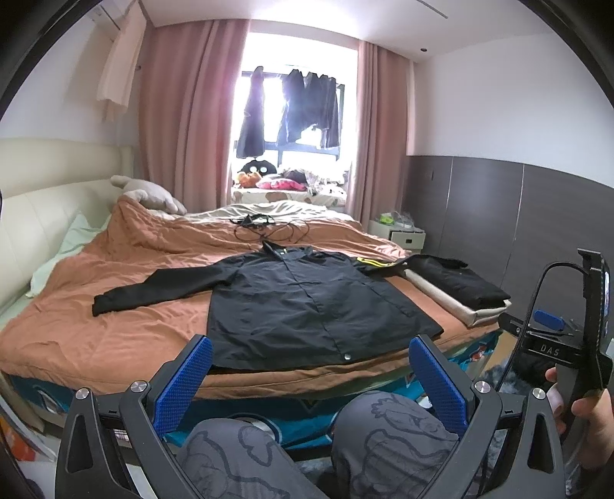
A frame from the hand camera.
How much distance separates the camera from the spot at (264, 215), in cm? Looks like 126.3 cm.
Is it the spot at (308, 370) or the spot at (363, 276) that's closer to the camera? The spot at (308, 370), by the look of it.
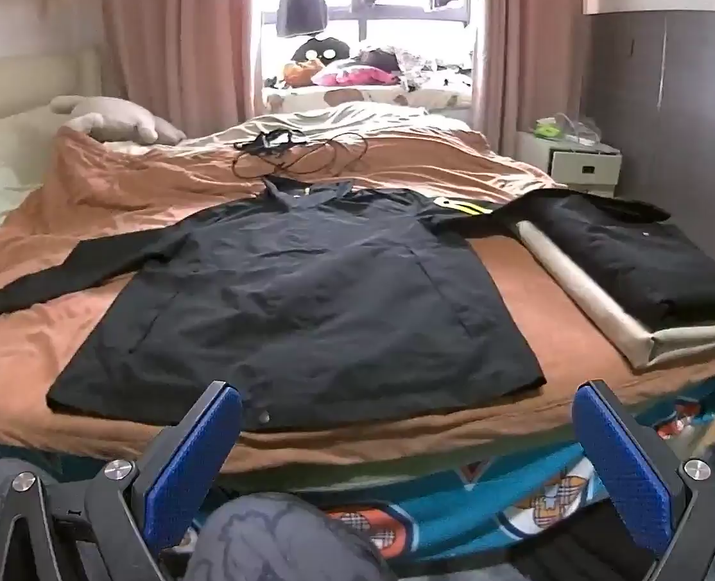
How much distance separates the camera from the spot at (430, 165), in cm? Looks like 109.0 cm.
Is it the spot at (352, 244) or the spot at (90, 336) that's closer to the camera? The spot at (90, 336), by the look of it.
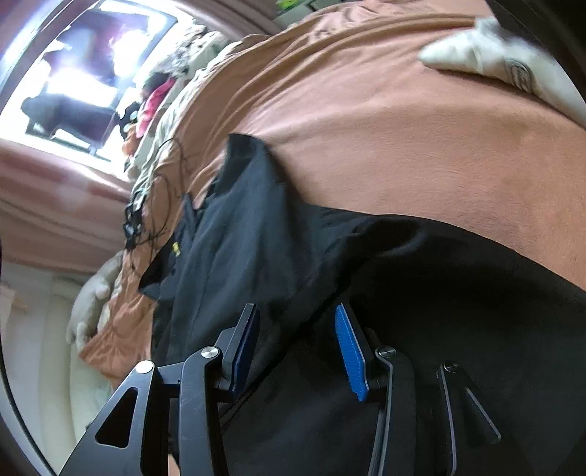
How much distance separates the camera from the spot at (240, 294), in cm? Looks like 18.0 cm.
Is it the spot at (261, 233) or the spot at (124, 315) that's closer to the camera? The spot at (261, 233), by the look of it.
